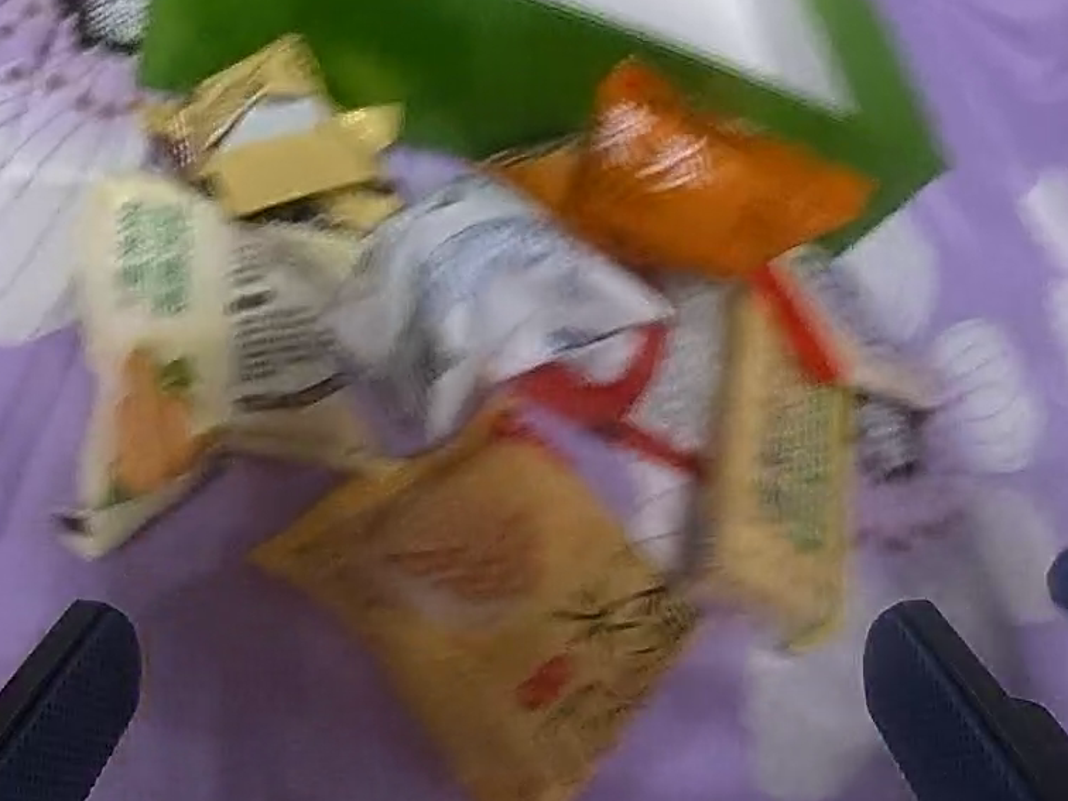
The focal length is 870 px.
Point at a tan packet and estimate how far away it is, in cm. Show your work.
Pixel: (514, 605)
Edges: (385, 475), (614, 748)
Size in pixels = √((614 − 385)² + (748 − 475)²) = 356 px
Physical size ≈ 8.0 cm
Depth = focal length × physical size ÷ size in pixels = 870 × 8.0 ÷ 356 = 19.6 cm
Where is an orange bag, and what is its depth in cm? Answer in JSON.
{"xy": [698, 188], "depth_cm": 21.3}
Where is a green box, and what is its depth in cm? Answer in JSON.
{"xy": [514, 12], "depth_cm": 22.1}
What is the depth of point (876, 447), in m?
0.297
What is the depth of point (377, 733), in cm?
18.1
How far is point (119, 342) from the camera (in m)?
0.171
